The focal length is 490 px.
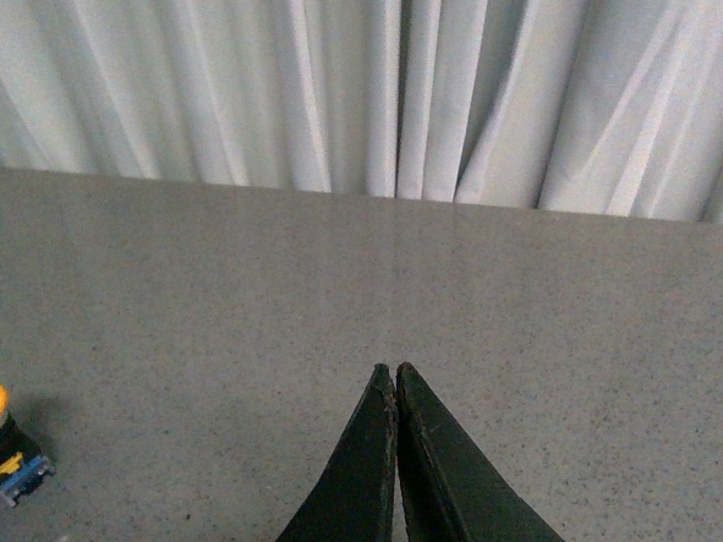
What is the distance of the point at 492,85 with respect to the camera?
509 millimetres

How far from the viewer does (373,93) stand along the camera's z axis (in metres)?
0.54

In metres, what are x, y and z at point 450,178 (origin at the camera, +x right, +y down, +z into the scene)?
(0.106, -0.111, 0.580)

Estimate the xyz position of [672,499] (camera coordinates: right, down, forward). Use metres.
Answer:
(0.187, 0.137, 0.293)

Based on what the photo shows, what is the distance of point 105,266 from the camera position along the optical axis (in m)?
0.52

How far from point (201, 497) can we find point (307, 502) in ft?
0.92

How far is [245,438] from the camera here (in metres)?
0.34

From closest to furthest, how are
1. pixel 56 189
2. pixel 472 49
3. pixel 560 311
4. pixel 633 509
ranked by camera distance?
pixel 633 509, pixel 560 311, pixel 472 49, pixel 56 189

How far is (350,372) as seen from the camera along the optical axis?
0.39 metres

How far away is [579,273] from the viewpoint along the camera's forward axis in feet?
1.59

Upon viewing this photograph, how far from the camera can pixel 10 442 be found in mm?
284

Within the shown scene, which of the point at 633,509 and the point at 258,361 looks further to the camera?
the point at 258,361

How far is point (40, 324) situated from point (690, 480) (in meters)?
0.52

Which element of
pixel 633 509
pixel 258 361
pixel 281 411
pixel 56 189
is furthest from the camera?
pixel 56 189

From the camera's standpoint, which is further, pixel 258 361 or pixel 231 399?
pixel 258 361

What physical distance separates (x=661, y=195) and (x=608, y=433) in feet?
1.11

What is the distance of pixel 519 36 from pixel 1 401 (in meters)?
0.50

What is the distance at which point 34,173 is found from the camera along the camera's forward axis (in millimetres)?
720

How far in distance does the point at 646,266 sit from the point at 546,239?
10.1cm

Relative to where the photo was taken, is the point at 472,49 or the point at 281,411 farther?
the point at 472,49

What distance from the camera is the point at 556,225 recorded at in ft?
1.83

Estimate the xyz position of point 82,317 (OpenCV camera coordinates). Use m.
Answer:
(-0.260, 0.043, 0.448)

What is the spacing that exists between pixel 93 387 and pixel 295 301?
181 millimetres
